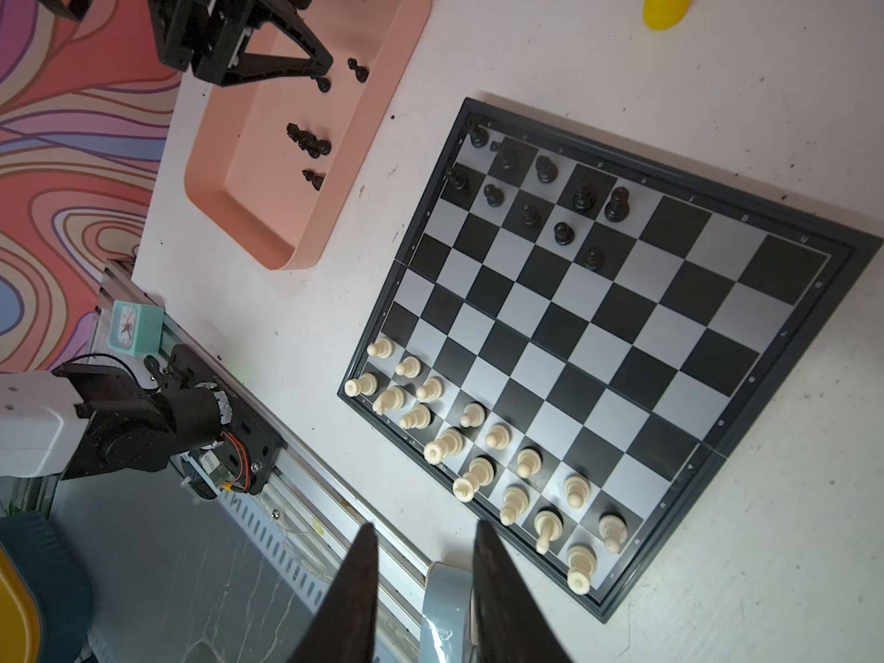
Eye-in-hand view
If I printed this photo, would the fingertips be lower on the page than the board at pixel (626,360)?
yes

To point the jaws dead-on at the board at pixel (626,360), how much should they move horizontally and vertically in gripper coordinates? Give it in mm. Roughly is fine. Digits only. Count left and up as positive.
(-129, -32)

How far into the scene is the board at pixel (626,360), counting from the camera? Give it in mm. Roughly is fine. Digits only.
230

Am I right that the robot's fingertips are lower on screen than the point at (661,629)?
no

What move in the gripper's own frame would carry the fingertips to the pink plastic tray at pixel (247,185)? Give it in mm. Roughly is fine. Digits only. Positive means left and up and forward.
(188, 37, 375)

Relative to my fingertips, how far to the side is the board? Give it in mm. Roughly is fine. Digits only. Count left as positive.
-129

